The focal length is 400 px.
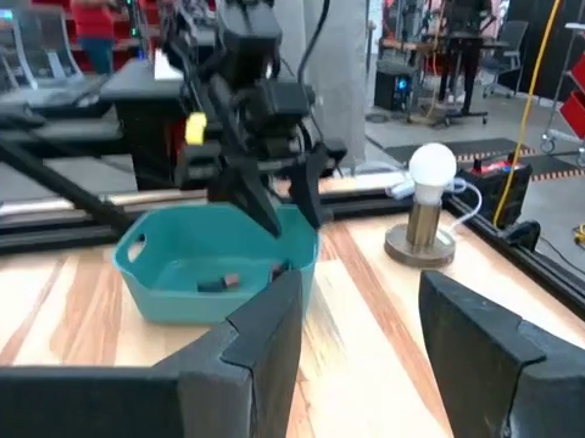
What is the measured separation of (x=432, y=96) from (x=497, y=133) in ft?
3.361

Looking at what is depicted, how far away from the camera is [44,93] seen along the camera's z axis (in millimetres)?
1095

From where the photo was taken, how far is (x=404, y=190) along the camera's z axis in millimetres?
668

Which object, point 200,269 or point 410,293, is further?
point 200,269

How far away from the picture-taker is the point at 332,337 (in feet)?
1.331

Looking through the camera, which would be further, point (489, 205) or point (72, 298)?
point (489, 205)

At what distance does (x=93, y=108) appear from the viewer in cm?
94.6

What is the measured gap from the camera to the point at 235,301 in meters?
0.394

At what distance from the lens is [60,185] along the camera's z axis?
52.2 cm

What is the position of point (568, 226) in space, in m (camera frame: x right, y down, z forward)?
(1.774, 0.051, 2.406)

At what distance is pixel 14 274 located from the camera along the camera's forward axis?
0.515 m

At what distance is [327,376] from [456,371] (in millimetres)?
305

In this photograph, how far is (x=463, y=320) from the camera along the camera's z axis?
0.246 feet

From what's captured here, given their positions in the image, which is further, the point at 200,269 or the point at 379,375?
the point at 200,269

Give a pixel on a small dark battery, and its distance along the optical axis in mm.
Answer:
[219,282], 487 mm

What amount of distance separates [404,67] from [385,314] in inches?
196.23

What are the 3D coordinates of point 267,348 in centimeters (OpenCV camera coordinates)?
(-0.4, 2.3, 7.1)

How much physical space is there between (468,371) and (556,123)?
185.98 inches
